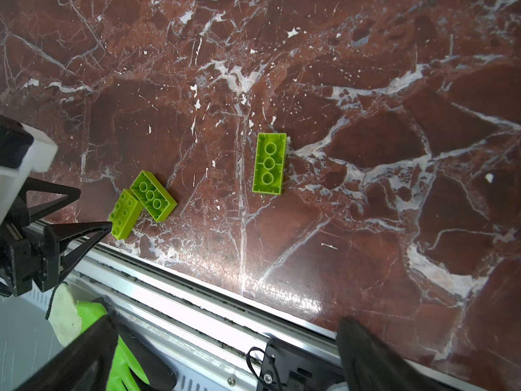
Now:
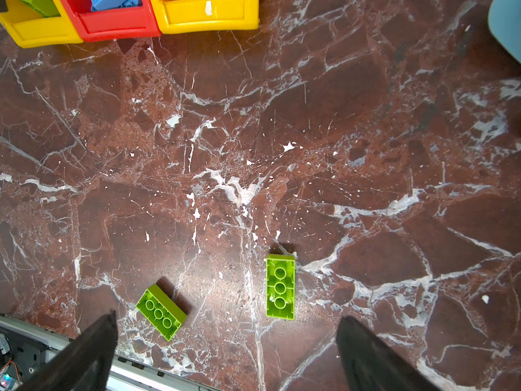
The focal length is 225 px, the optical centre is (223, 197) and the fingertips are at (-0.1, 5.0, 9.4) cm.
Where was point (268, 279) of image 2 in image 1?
[258, 155]
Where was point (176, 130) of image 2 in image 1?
[188, 26]
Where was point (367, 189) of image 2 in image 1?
[368, 69]
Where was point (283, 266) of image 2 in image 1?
[274, 141]
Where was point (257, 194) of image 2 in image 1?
[257, 81]
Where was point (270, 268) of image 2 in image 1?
[261, 144]
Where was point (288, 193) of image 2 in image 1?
[288, 78]
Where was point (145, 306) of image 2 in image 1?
[138, 188]
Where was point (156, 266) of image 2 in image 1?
[154, 157]
